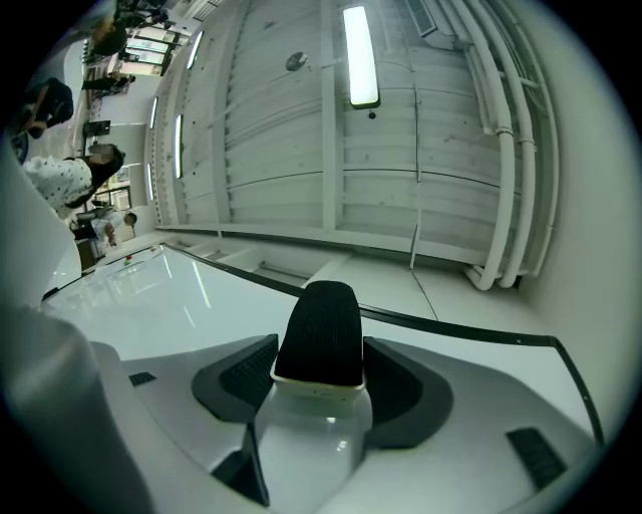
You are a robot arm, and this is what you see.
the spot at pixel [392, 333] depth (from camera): 6.0in
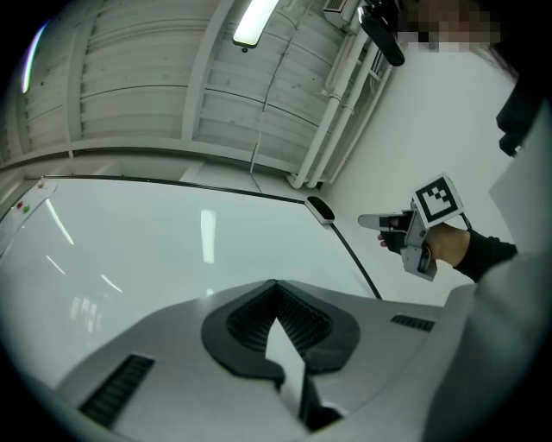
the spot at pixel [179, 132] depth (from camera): 39.1in
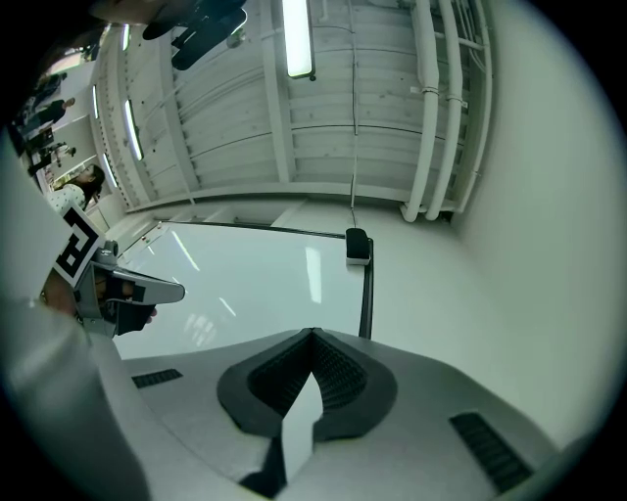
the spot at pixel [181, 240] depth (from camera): 19.0in
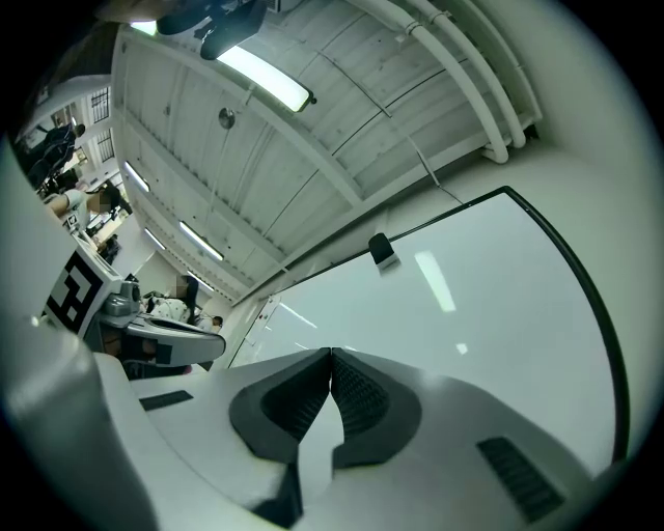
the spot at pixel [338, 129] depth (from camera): 43.5in
